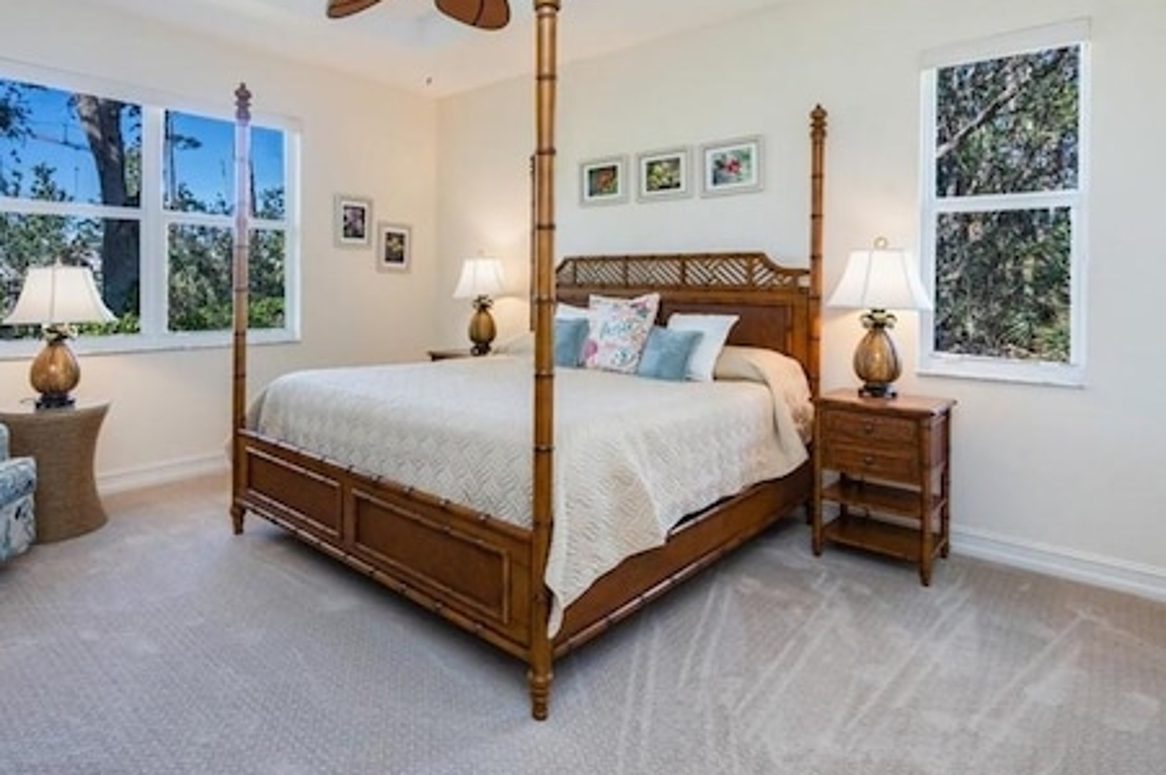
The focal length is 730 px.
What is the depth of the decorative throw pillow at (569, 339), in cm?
428.1
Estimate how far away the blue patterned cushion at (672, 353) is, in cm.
377.5
